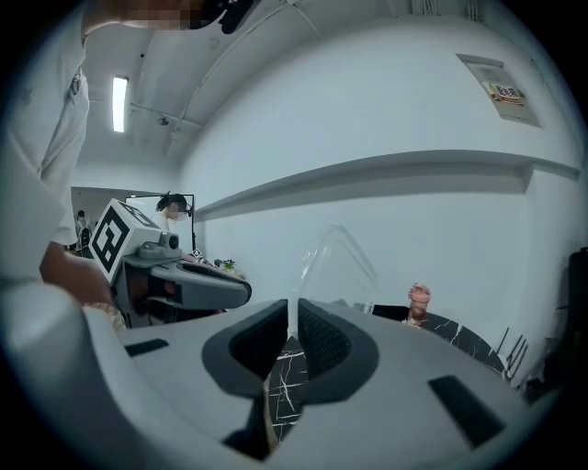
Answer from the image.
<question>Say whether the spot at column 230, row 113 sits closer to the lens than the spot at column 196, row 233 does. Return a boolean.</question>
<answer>true</answer>
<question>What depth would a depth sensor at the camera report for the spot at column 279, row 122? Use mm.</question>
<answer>846</answer>
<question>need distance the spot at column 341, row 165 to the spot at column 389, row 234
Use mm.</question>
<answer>432</answer>
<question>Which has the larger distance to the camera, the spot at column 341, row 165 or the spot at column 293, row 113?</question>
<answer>spot at column 293, row 113</answer>
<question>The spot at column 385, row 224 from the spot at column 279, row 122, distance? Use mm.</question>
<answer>971</answer>
